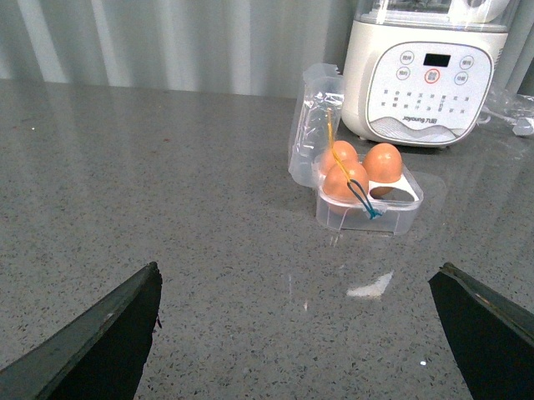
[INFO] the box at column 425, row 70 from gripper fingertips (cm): 43.3
